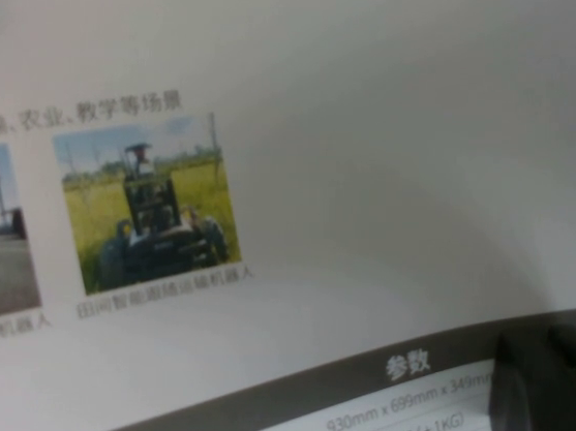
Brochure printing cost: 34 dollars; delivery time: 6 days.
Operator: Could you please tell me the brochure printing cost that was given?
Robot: 34 dollars
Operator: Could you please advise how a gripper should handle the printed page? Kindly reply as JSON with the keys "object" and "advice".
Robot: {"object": "printed page", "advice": "Hold it gently by an edge and avoid creasing or bending it."}
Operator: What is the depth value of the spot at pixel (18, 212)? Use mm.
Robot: About 110 mm
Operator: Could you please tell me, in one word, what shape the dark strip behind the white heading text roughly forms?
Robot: Band
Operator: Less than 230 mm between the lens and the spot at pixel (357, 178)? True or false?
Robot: True
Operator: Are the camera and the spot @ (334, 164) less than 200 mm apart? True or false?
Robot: True
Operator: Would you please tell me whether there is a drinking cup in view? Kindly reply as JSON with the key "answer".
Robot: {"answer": "no"}
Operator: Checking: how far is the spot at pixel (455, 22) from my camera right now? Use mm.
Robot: About 126 mm
